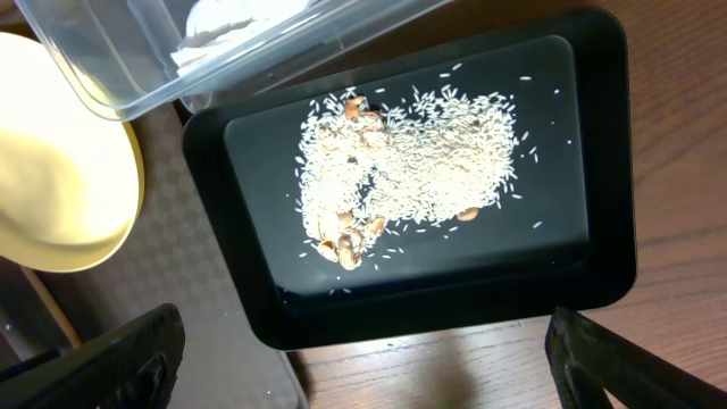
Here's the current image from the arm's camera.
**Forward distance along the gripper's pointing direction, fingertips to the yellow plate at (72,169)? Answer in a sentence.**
The fingertips would draw level with the yellow plate at (72,169) after a forward move of 8.3 in.

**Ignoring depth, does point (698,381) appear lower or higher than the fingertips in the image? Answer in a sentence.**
In the image, point (698,381) appears lower than the fingertips.

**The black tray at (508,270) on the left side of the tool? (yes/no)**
no

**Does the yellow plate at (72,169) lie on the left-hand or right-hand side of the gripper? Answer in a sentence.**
The yellow plate at (72,169) is positioned to the gripper's left.

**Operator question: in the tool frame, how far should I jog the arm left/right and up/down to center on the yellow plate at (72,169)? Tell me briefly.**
Move 9.4 in to the left and 1.1 in down.

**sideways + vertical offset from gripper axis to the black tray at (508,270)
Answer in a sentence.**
Move the gripper 4.5 in to the right and 3.8 in down.

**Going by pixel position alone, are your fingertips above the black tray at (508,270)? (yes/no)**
No.

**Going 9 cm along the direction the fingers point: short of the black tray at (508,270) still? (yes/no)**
yes

